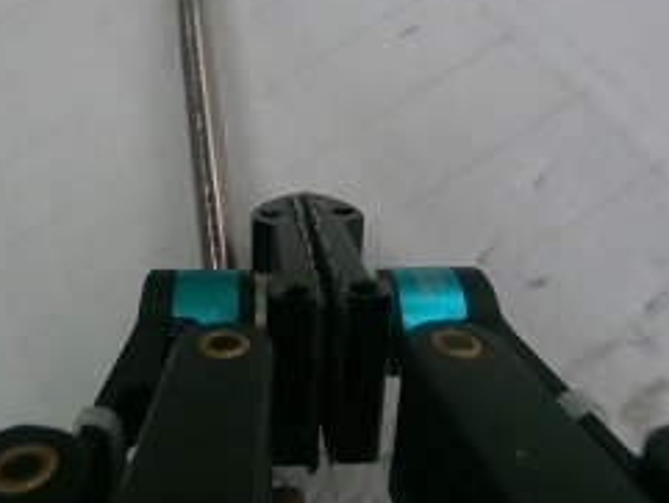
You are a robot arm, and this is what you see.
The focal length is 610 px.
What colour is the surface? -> Pale grey or off-white
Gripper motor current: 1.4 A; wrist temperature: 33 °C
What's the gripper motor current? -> 1.4 A
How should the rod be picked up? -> Open the jaws, line them up across the rod's narrow width, and close them gently so that it doesn't roll or slip.
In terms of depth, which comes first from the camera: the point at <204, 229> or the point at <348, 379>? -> the point at <348, 379>
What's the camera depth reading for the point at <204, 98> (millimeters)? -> 130 millimeters
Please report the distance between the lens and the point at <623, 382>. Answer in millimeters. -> 111 millimeters
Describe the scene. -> A black robotic gripper with its jaws together is seen over a pale, scuffed surface marked with faint lines. A shiny, slim metal rod extends from behind the gripper's left side to the top of the view.
